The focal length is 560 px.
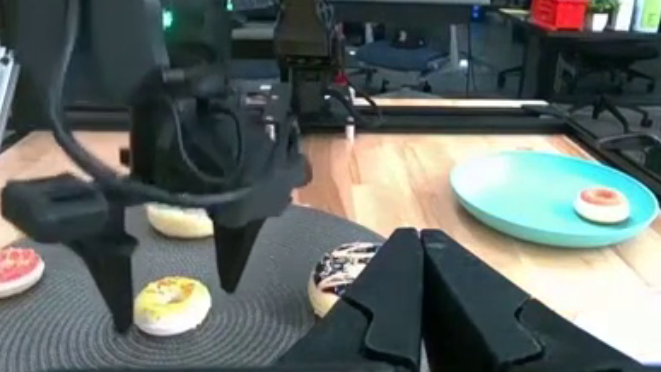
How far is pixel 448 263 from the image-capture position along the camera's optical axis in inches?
3.41

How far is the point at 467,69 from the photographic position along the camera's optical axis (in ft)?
10.921

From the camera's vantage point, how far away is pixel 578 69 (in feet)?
9.902

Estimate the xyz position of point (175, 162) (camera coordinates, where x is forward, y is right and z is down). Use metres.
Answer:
(0.304, -0.083, -0.013)

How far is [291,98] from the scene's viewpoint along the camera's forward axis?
2.524 feet

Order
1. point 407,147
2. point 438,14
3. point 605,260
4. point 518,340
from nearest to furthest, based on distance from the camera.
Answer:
point 518,340 → point 605,260 → point 407,147 → point 438,14

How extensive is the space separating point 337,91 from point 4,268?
49.1 centimetres

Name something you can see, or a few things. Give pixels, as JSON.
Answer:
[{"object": "chocolate-sprinkled donut", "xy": [347, 275]}]

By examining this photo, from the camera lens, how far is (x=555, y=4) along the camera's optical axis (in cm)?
242.9

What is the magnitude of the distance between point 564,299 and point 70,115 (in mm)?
695

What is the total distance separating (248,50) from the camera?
1217 mm

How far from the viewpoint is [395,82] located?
125.58 inches

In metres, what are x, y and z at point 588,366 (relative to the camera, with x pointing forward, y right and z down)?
(0.055, 0.026, 0.018)

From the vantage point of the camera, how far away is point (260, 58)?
122.9cm

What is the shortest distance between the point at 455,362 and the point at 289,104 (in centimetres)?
70.7

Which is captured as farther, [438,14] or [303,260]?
[438,14]

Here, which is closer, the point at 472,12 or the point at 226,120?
the point at 226,120

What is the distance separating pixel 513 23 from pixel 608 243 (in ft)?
8.508
